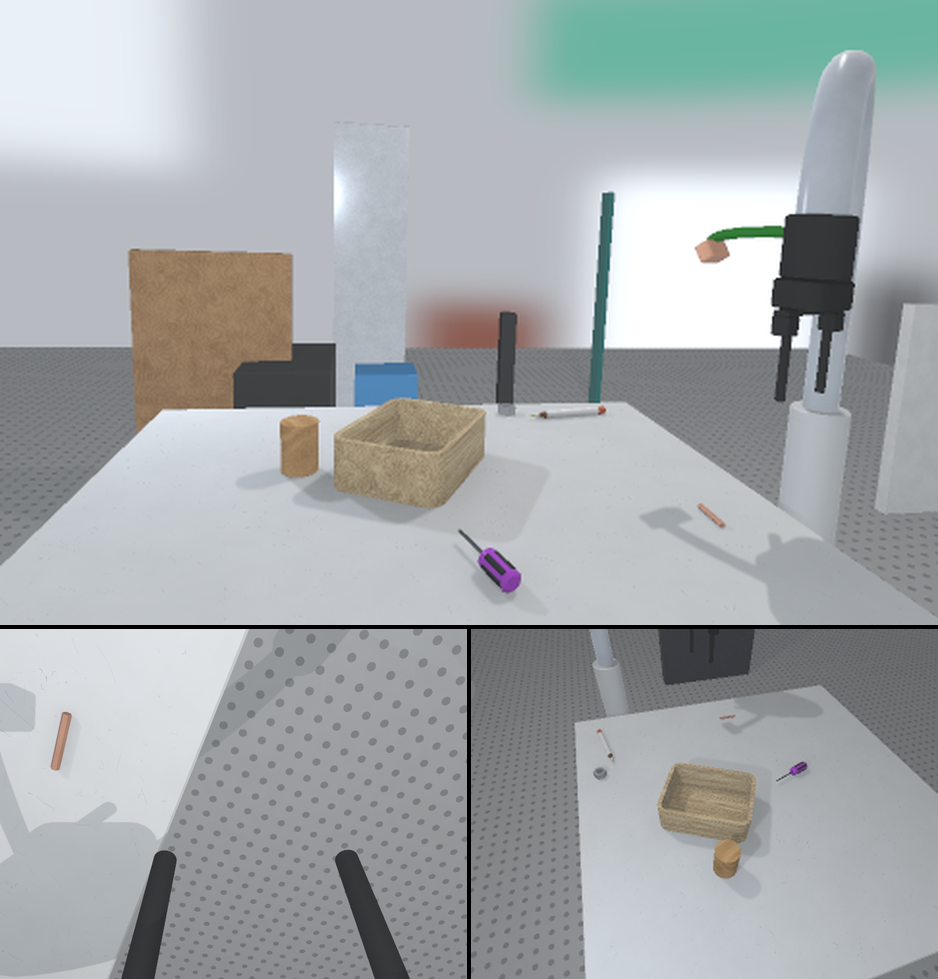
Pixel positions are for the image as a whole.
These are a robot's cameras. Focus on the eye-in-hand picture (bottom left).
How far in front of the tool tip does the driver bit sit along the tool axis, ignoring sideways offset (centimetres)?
11.5
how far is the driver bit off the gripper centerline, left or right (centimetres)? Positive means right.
-13.2
